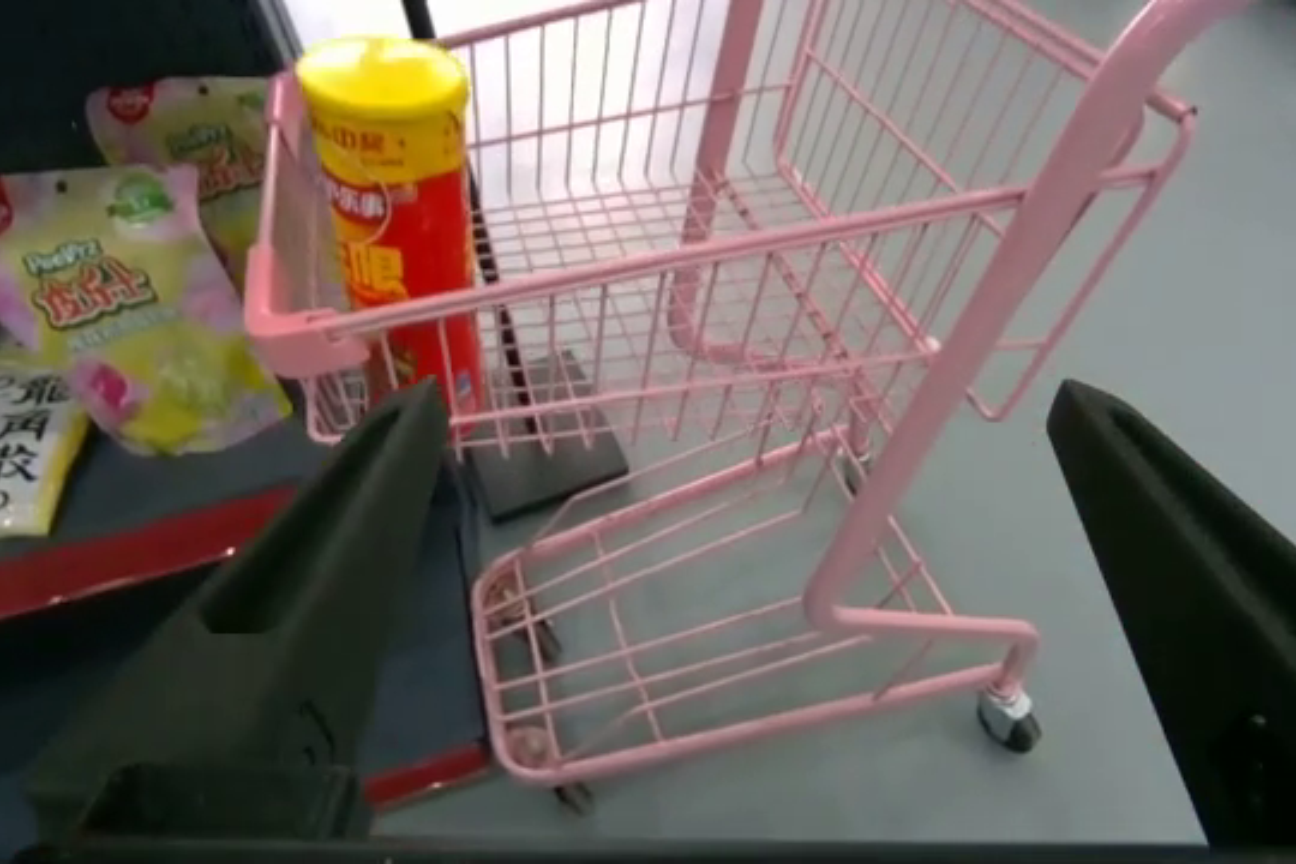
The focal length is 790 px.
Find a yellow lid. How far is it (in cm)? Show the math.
Location: (375, 75)
Endpoints: (296, 78), (466, 78)
Size in the image = 466 - 296 = 170 px
True size ≈ 6.6 cm
Depth = focal length · true size / size in the image = 790 · 6.6 / 170 = 30.7 cm
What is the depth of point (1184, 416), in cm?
133.1
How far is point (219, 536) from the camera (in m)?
0.579
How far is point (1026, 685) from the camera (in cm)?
101.8
